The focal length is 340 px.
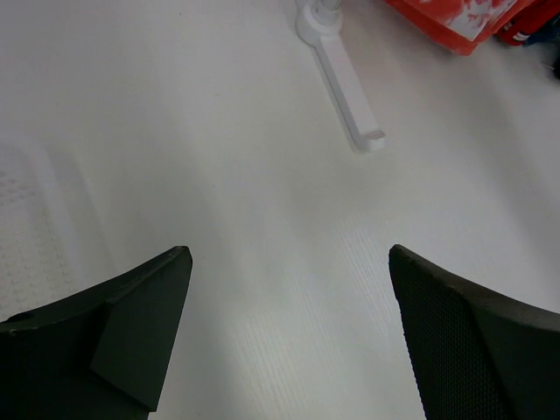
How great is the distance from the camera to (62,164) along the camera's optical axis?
1.220 ft

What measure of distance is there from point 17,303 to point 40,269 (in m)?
0.04

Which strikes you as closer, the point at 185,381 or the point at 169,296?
the point at 169,296

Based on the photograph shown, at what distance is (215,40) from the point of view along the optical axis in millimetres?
428

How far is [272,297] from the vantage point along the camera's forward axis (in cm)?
38.6

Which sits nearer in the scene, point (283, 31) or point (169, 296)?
point (169, 296)

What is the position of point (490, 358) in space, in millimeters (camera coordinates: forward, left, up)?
(73, -45, -32)

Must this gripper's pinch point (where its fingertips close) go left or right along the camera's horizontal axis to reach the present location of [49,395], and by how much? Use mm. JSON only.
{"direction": "left", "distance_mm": 48}

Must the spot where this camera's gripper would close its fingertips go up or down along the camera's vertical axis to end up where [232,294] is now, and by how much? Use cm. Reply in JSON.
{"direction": "down", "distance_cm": 7.4}

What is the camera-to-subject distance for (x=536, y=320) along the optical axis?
69mm

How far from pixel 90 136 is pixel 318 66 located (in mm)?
290

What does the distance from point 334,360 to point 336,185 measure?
20.3 centimetres

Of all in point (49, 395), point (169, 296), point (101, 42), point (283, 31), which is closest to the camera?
point (49, 395)

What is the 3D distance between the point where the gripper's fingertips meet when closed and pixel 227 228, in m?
0.25

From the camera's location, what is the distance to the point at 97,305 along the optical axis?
0.08 m

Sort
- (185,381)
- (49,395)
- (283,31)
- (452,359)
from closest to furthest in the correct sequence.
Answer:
(49,395)
(452,359)
(185,381)
(283,31)

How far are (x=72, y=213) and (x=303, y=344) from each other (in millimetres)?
290

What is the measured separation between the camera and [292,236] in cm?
40.1

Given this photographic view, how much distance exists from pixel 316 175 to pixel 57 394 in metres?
0.37

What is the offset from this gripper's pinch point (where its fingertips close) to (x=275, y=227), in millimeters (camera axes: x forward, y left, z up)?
(250, 12, 0)

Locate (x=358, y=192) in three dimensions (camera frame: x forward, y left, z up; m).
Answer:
(0.424, -0.091, 0.023)

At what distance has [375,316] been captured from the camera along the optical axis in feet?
1.32

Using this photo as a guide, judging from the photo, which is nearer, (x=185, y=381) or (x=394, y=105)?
(x=185, y=381)

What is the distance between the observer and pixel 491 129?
475 millimetres

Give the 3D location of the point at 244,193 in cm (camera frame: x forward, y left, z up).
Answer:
(40.0, 4.7, 2.0)

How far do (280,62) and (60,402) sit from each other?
0.43m

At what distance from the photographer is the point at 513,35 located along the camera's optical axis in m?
0.47
